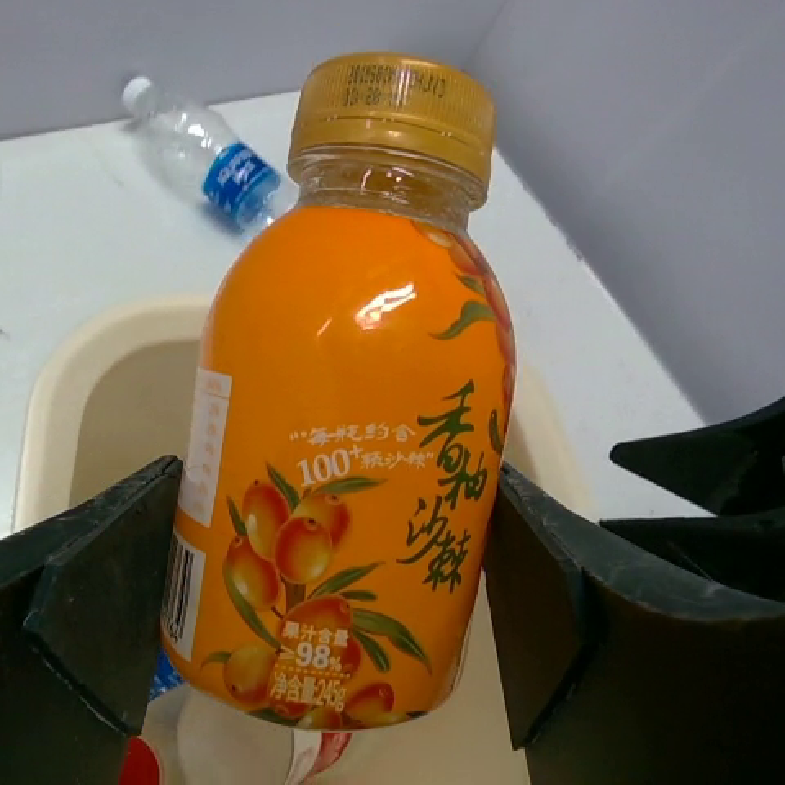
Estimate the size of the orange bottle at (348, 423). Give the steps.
True size ≈ 11.8 cm
Endpoints: (301, 727), (405, 56)
Apparent size = √((405 - 301)² + (727 - 56)²) = 679 px
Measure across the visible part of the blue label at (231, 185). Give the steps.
True size ≈ 5.4 cm
Endpoints: (213, 204), (258, 158)
Apparent size = √((258 - 213)² + (204 - 158)²) = 64 px
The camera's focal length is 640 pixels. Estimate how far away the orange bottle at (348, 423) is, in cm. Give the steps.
Depth = focal length · true size / apparent size = 640 · 11.8 / 679 = 11.1 cm
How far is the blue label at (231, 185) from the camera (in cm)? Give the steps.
Depth = focal length · true size / apparent size = 640 · 5.4 / 64 = 54.0 cm
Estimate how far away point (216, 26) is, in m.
0.56
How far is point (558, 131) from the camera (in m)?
0.78
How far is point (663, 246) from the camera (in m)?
0.73
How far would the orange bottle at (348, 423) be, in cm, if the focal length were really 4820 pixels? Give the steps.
Depth = focal length · true size / apparent size = 4820 · 11.8 / 679 = 83.8 cm
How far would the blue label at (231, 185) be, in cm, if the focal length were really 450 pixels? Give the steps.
Depth = focal length · true size / apparent size = 450 · 5.4 / 64 = 38.0 cm
